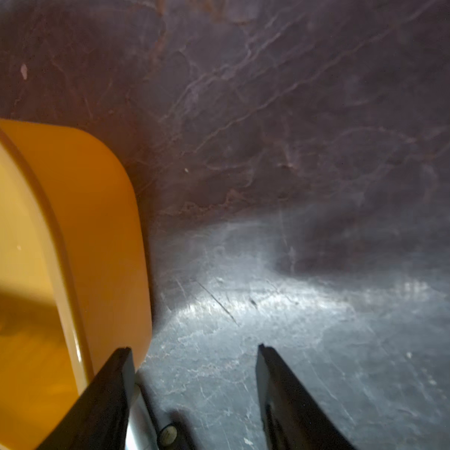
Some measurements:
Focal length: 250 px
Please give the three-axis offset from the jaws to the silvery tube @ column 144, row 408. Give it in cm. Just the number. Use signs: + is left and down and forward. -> [3.5, 10.5, 4.2]
